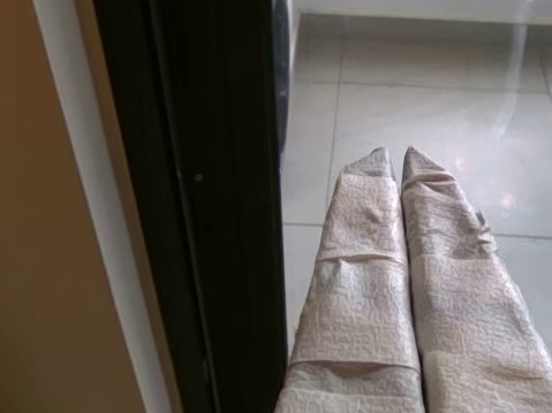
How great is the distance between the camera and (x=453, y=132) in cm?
175.5

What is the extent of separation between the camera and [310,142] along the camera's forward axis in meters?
1.74

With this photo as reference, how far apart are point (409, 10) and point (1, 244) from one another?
160.3cm

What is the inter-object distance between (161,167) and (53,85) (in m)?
0.16

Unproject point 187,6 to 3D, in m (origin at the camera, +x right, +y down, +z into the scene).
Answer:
(-0.068, -0.155, 0.602)

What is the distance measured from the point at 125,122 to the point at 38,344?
0.707 ft

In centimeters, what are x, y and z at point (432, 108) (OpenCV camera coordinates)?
(38.3, -23.1, 181.4)

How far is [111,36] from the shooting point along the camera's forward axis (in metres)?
0.56

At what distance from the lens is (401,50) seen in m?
1.99

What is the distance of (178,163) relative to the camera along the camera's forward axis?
0.67 meters

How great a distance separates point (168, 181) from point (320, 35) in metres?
1.43

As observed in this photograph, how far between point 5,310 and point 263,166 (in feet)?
0.84

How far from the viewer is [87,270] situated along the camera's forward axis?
60.7cm

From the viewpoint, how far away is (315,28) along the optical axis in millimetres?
2008

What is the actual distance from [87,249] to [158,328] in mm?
203

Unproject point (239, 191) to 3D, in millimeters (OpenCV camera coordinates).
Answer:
(-33, -12, 732)

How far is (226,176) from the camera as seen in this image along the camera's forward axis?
719 millimetres

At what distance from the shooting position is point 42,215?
57.1 cm
